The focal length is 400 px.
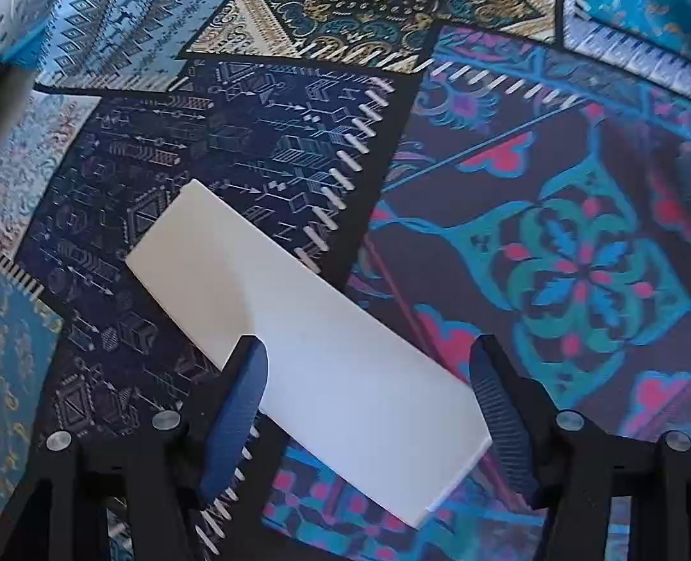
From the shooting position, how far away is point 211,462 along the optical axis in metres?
0.074

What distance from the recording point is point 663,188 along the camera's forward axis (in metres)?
0.140

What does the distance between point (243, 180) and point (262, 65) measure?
0.078 meters

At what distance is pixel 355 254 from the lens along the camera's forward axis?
0.156 meters

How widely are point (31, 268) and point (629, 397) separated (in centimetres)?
31.5

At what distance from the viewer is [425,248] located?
0.152 m

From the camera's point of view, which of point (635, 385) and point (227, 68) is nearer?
point (635, 385)

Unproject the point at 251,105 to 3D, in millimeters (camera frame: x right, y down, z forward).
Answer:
(-50, -90, 188)

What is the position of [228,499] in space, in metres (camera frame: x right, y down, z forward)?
(-0.047, 0.088, 0.135)

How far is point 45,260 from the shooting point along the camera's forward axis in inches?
7.28

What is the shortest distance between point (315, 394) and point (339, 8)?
218 millimetres

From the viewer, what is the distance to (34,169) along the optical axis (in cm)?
21.1

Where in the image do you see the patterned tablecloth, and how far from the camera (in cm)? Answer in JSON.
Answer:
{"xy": [561, 190], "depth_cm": 14.9}

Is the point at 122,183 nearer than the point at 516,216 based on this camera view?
No

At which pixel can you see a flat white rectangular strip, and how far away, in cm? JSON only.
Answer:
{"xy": [304, 337], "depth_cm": 13.1}

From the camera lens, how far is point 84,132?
0.210m

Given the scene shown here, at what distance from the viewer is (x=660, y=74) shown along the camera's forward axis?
0.156 metres

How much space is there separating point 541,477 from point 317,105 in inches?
7.04

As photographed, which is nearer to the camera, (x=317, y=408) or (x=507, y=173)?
(x=317, y=408)
